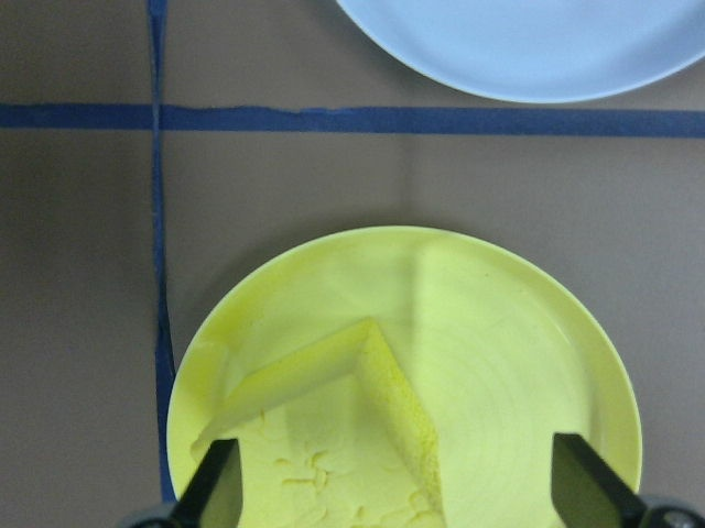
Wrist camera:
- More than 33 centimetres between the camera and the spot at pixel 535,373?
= no
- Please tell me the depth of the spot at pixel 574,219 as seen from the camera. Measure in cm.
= 20
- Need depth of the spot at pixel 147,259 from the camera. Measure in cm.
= 22
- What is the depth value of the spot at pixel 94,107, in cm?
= 21
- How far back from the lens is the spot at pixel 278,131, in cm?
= 21
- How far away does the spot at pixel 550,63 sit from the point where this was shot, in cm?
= 19
